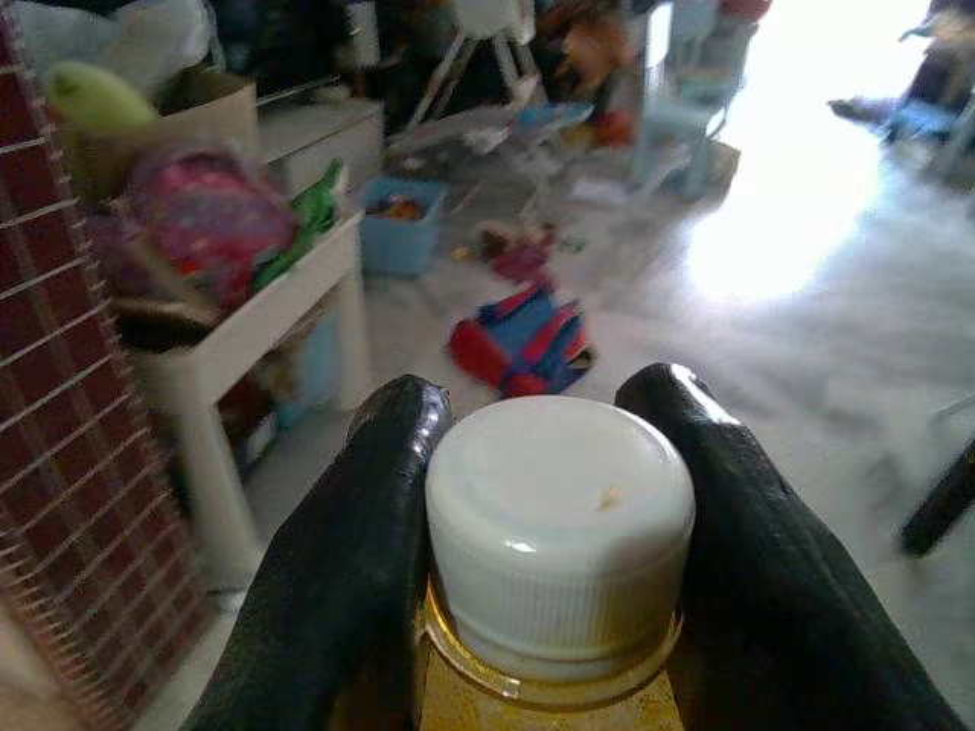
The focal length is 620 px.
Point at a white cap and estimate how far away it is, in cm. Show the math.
Pixel: (559, 498)
Opposite edges: (560, 398), (560, 681)
Span in pixels = 681 - 398 = 283 px
Real span: about 3.0 cm
Distance from the camera = focal length * real span / span in pixels = 620 * 3.0 / 283 = 6.6 cm
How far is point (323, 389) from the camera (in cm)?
113.3
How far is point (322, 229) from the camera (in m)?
0.885
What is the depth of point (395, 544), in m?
0.061
